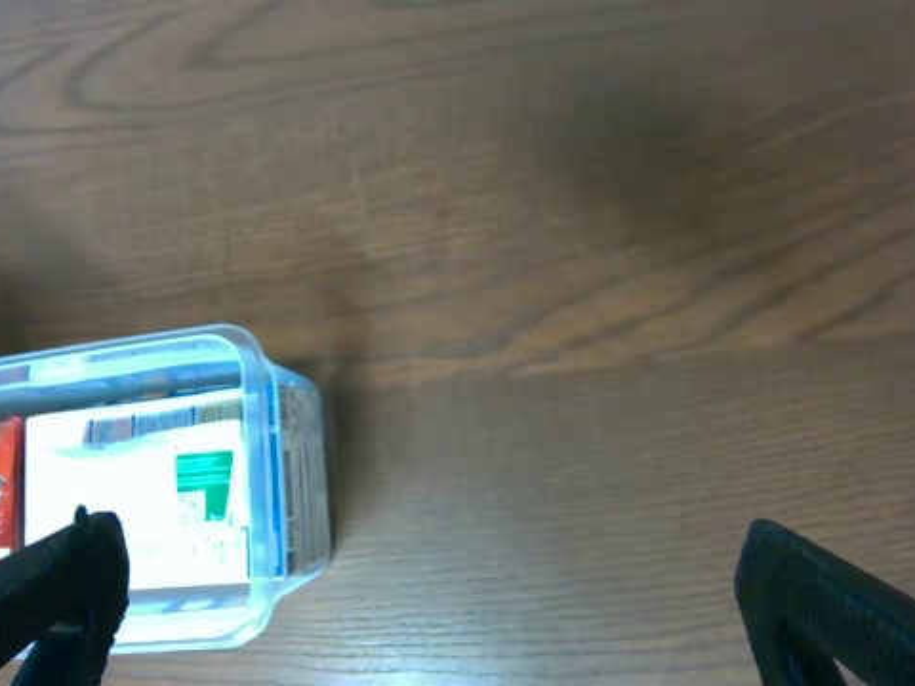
### How far laterally do the gripper fingers have to travel to be aligned with the container at (x=204, y=361) in metres? Reply in plain English.
Compared with the fingertips, the container at (x=204, y=361) sits off to the side by 0.109 m left.

### Project the fingertip-to-container at (x=204, y=361) vector onto the approach axis: how long is it in metres? Reply in plain English.
Only counting the approach direction, the container at (x=204, y=361) is forward of the fingertip plane by 0.191 m.

